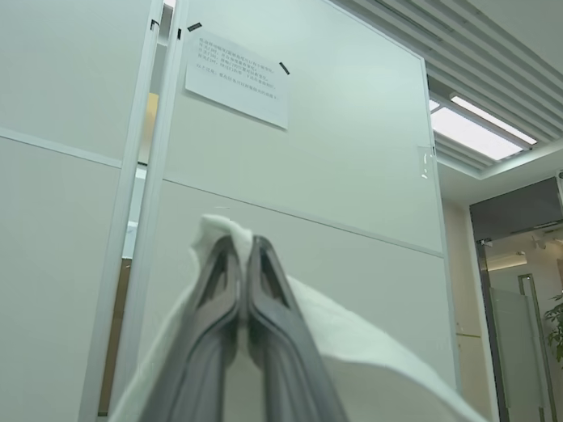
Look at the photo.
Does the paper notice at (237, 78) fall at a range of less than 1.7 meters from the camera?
Yes.
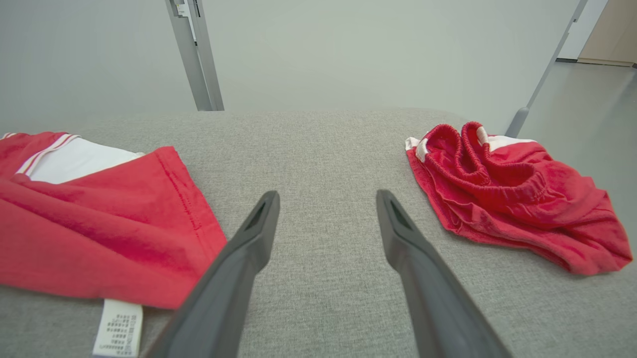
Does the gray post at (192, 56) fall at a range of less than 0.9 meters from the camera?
Yes.
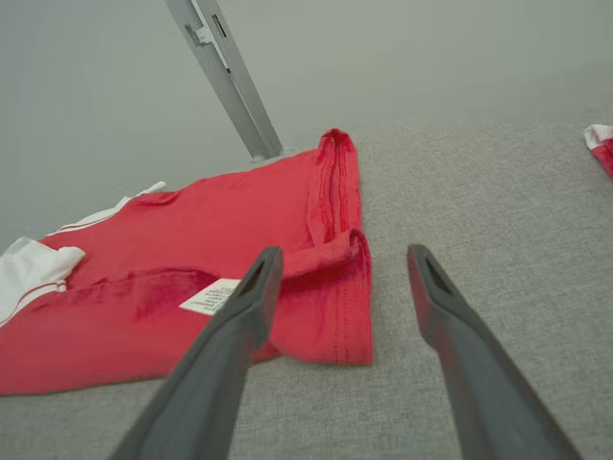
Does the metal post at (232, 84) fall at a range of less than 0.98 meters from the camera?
Yes.
